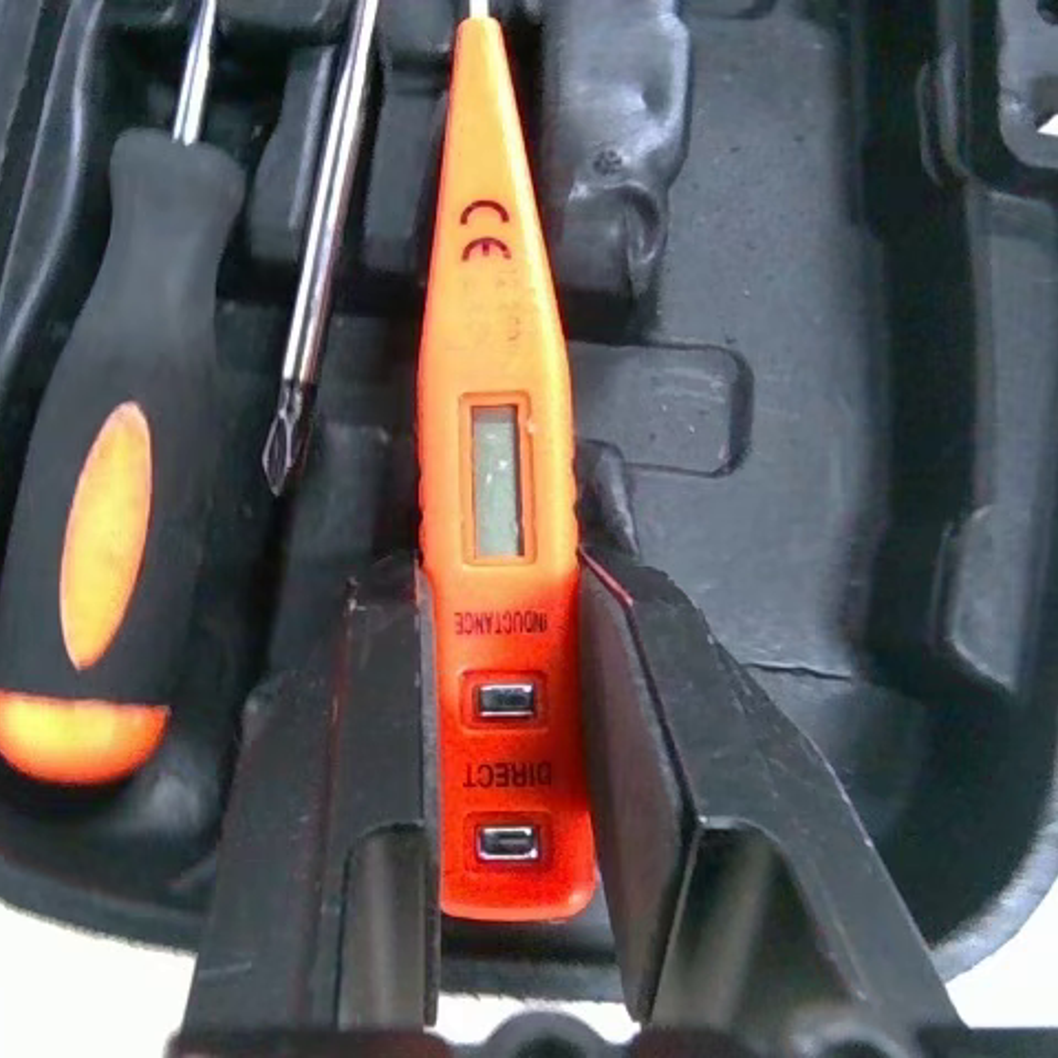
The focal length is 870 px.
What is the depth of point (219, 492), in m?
0.115
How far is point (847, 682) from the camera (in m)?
0.112
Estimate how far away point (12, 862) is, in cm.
9.3
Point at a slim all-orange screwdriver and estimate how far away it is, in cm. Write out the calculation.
Position in the image: (494, 441)
Opposite edges: (422, 464), (572, 457)
Size in the image = √((572 − 422)² + (464 − 457)²) = 150 px
True size ≈ 1.5 cm
Depth = focal length × true size / size in the image = 870 × 1.5 / 150 = 8.7 cm
